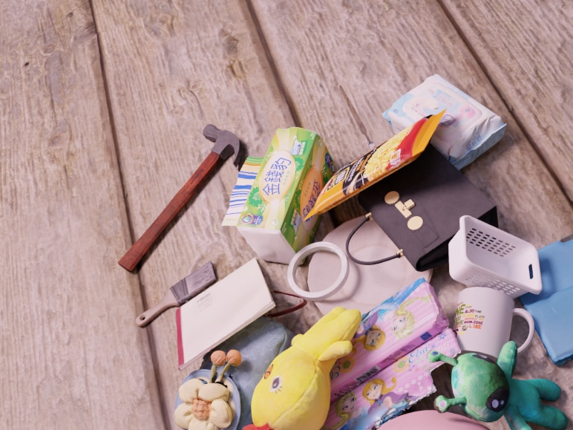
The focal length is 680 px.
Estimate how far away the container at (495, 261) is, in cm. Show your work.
Opposite edges: (448, 243), (542, 284)
Real size across the view ≈ 13.5 cm
Size in the image = sqrt((542 - 448)^2 + (284 - 243)^2) = 103 px
Depth = focal length * real size / size in the image = 680 * 13.5 / 103 = 89.1 cm
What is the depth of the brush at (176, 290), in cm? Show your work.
Opposite edges: (136, 323), (215, 269)
Real size across the view ≈ 15.2 cm
Size in the image = sqrt((215 - 136)^2 + (323 - 269)^2) = 96 px
Depth = focal length * real size / size in the image = 680 * 15.2 / 96 = 107.7 cm
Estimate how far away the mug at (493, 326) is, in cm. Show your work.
Opposite edges: (453, 324), (534, 324)
Real size across the view ≈ 10.5 cm
Size in the image = 534 - 453 = 81 px
Depth = focal length * real size / size in the image = 680 * 10.5 / 81 = 88.1 cm
